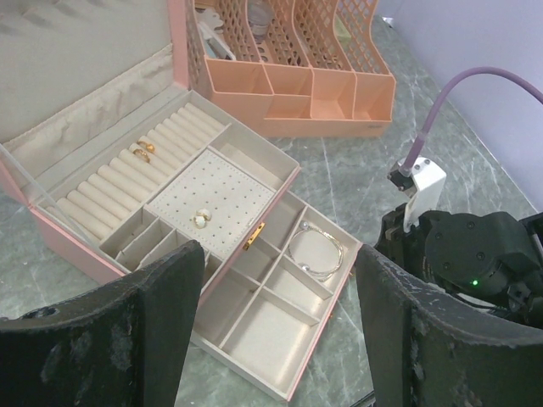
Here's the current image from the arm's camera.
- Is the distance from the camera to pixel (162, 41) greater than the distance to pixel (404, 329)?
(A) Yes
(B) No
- A
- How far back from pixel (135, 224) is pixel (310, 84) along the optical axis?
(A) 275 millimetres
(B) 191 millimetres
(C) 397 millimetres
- B
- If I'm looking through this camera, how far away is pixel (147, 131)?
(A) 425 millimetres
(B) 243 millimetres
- A
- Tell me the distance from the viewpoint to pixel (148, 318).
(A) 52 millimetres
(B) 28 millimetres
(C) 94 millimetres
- C
